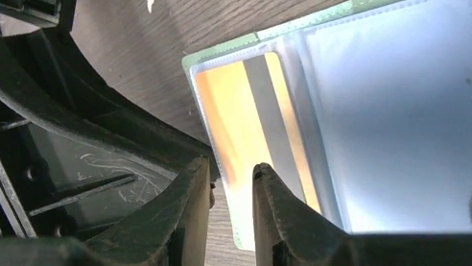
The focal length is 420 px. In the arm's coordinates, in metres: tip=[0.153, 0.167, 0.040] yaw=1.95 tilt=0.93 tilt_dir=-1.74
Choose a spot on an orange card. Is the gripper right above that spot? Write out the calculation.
Orange card: pixel (234, 117)
Going straight down, the gripper lands at: (284, 146)
Gap right in the image ≈ -0.029 m
Gap up in the image ≈ 0.003 m
Image right, in the arm's axes = (cos(yaw), sin(yaw)) = (cos(1.95), sin(1.95)) = (-0.370, 0.929)
Image up, in the arm's axes = (-sin(yaw), cos(yaw)) = (-0.929, -0.370)
Move = gap right * image right + gap up * image up = -0.029 * (-0.370, 0.929) + 0.003 * (-0.929, -0.370) = (0.008, -0.028) m
New position = tip + move = (0.153, 0.167) + (0.008, -0.028) = (0.161, 0.139) m
Distance to move = sqrt(0.008^2 + (-0.028)^2) = 0.029 m
Lined up (within 0.02 m)? 0.029 >= 0.02, so no
